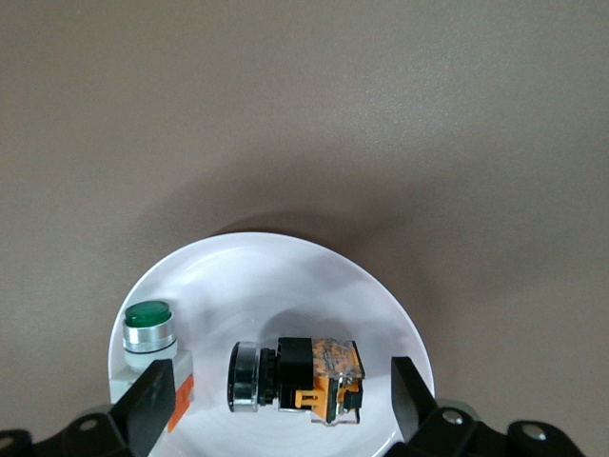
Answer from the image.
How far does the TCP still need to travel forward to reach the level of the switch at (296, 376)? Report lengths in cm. 1.5 cm.
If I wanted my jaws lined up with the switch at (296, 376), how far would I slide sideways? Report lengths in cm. Right by 0.6 cm.
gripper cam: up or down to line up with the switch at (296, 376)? Down.
